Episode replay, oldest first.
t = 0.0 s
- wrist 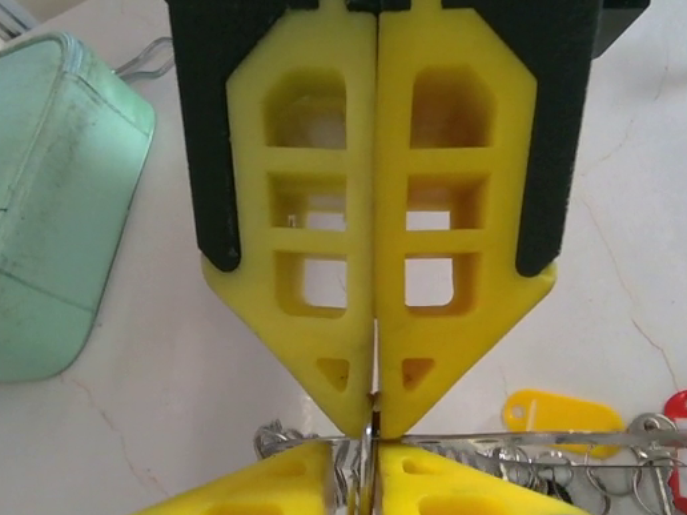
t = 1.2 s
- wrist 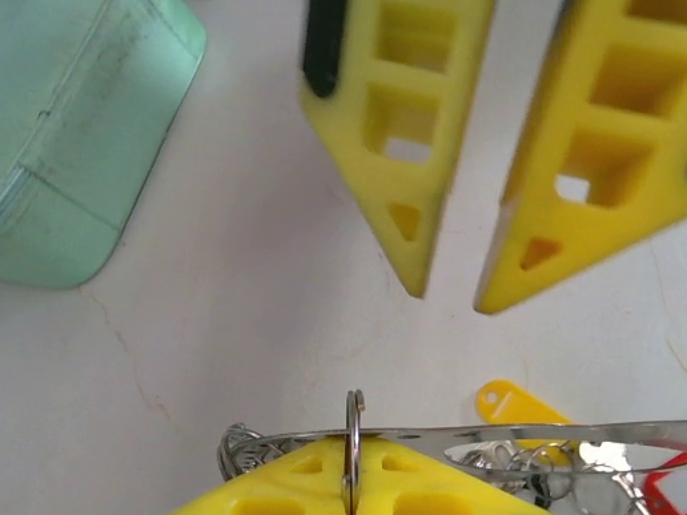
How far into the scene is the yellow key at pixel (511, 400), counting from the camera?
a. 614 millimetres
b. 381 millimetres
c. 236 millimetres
c. 236 millimetres
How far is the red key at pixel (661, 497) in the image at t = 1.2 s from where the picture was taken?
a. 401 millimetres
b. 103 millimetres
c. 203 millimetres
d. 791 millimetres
c. 203 millimetres
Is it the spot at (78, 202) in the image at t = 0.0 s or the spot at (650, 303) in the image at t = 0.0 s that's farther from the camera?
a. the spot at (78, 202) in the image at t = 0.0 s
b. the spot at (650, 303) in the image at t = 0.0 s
a. the spot at (78, 202) in the image at t = 0.0 s
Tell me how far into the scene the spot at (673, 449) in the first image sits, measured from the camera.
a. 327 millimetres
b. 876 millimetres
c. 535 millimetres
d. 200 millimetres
d. 200 millimetres
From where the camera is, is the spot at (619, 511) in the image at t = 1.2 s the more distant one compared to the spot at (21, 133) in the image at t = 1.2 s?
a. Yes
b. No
b. No
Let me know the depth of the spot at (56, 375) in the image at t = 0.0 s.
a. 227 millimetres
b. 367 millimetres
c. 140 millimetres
b. 367 millimetres
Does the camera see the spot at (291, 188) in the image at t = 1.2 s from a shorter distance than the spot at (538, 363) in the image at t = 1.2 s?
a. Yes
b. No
b. No
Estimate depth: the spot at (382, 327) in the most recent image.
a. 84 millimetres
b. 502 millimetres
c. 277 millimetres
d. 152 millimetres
c. 277 millimetres
